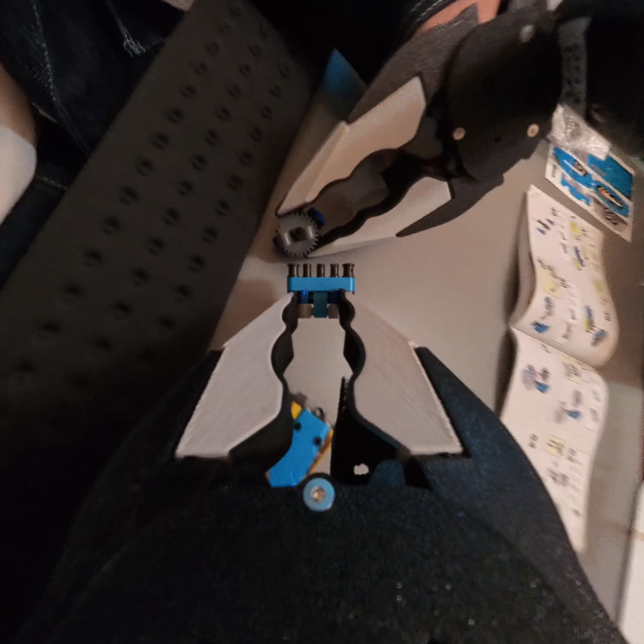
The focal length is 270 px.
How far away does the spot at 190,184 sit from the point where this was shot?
About 17.4 cm.
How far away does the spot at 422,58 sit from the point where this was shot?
About 13.2 cm.
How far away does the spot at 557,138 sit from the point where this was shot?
About 31.9 cm.
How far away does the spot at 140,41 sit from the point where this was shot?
About 24.7 cm.
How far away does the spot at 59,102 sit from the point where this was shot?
About 14.7 cm.
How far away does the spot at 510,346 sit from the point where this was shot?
About 27.4 cm.
